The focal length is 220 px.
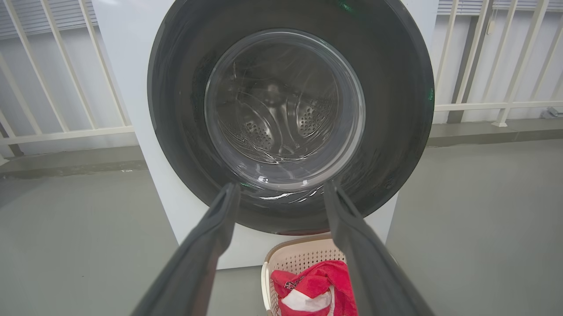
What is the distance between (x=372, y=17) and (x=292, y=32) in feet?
0.439

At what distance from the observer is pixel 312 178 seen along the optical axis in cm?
52.2

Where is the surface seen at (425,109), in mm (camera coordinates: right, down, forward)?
(264, -112, 391)

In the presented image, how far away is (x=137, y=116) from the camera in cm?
40.9

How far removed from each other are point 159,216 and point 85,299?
32.8 centimetres

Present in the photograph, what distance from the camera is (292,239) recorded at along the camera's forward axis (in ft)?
1.871

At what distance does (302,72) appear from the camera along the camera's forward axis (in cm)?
43.2

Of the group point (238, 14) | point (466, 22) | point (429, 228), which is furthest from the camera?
point (466, 22)

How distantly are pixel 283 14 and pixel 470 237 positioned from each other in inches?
37.67

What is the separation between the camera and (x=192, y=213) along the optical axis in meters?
0.540

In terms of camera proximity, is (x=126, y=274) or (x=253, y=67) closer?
(x=253, y=67)

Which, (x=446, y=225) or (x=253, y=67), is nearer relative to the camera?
(x=253, y=67)

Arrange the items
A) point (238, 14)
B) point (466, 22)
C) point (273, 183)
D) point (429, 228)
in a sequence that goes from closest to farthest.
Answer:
point (238, 14)
point (273, 183)
point (429, 228)
point (466, 22)

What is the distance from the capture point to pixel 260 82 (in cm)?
44.4

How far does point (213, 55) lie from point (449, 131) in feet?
5.225

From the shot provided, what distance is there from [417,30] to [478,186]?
1.101 metres

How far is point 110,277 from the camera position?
606mm

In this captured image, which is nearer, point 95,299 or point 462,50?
point 95,299

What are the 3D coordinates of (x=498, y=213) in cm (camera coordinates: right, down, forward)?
(92.7, 18.8, 88.4)

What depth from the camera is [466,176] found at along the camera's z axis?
112.6cm

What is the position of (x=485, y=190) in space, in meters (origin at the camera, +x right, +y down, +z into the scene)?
(0.997, 0.104, 1.021)

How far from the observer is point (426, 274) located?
0.636 metres

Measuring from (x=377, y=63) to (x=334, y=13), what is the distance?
0.115 m
